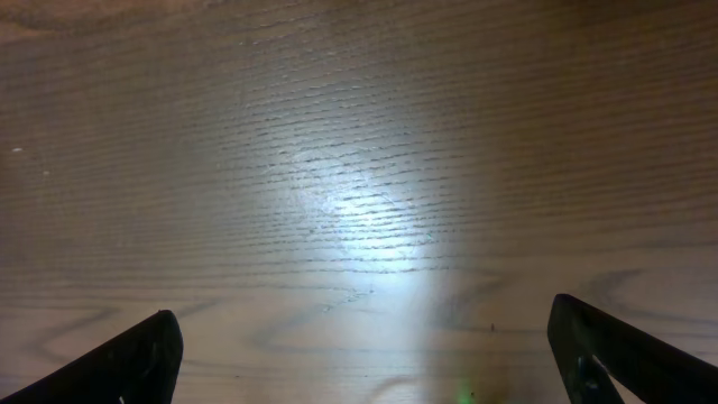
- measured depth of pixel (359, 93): 18cm
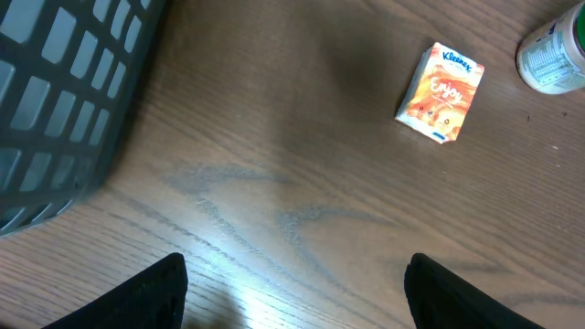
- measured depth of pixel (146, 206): 26cm
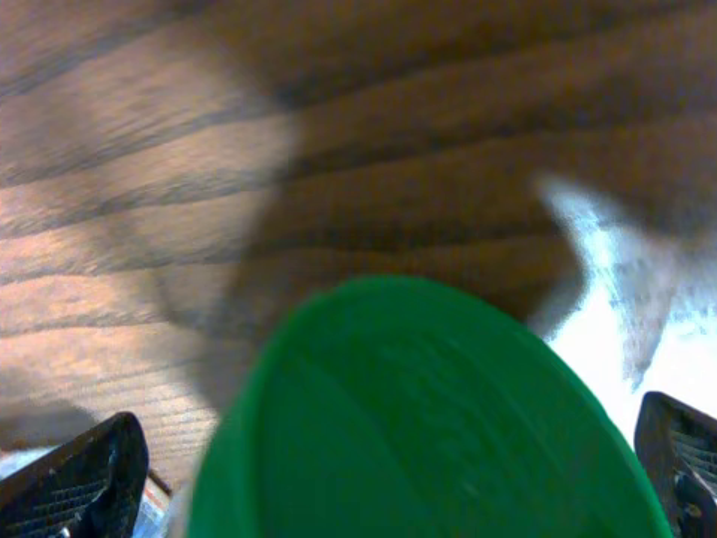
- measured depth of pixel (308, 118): 8cm
